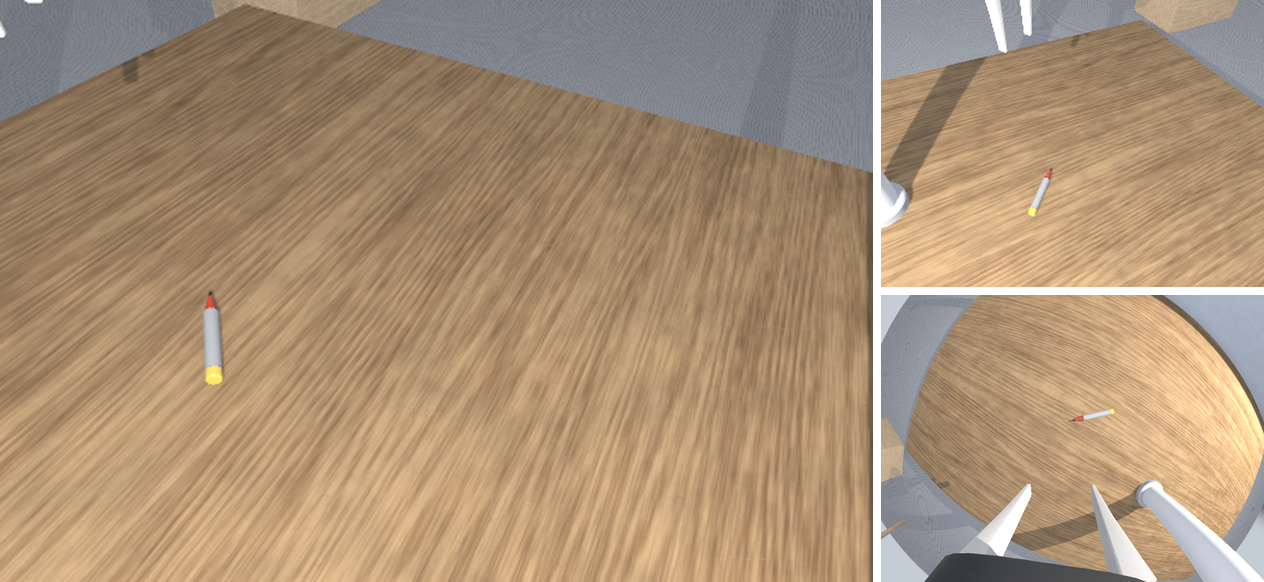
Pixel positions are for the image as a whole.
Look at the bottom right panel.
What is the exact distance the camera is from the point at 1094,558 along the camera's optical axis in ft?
1.458

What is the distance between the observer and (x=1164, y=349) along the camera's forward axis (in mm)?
381

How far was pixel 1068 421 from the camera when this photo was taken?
40.0 centimetres

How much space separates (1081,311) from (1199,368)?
46.2 centimetres

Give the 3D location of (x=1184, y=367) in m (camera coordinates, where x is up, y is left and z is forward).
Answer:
(0.242, -0.381, 0.386)

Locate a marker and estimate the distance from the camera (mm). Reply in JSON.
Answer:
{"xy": [1095, 415], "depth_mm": 385}

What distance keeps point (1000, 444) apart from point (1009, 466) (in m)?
0.069

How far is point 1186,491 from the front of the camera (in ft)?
1.392

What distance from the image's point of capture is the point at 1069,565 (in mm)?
447

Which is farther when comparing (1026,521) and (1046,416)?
(1026,521)

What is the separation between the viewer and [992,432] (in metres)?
0.401

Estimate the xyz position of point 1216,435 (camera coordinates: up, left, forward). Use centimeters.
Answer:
(1.0, -55.7, 40.7)

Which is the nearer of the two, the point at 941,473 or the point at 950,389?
the point at 950,389

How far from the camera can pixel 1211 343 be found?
372 millimetres

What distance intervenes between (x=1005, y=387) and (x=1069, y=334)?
24.3cm

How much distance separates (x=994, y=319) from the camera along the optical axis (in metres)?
0.367

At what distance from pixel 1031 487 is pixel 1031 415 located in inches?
8.01
